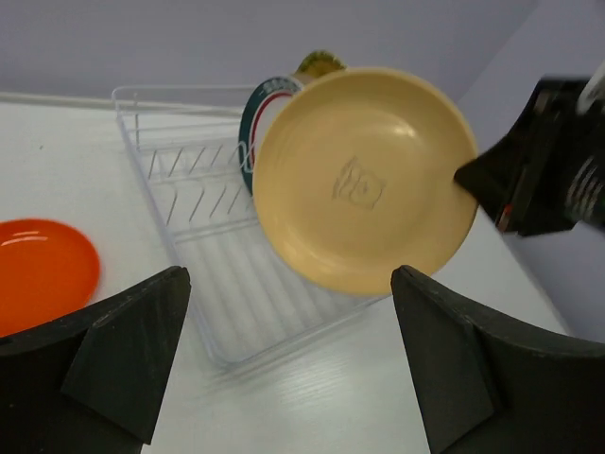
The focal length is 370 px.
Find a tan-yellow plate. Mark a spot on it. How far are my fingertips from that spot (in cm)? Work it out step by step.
Where the fingertips would meet: at (290, 272), depth ~ 14.9 cm
Tan-yellow plate: at (357, 198), depth ~ 34.0 cm
Ahead = object depth - fingertip depth = 34.0 - 14.9 = 19.1 cm
Right of the fingertips ~ 5.4 cm
Down from the fingertips ~ -4.8 cm
Distance = sqrt(ahead**2 + right**2 + down**2) = sqrt(19.1**2 + 5.4**2 + (-4.8)**2) = 20.4 cm
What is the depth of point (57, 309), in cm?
41.1
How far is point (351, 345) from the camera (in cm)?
52.0
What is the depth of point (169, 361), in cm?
13.1
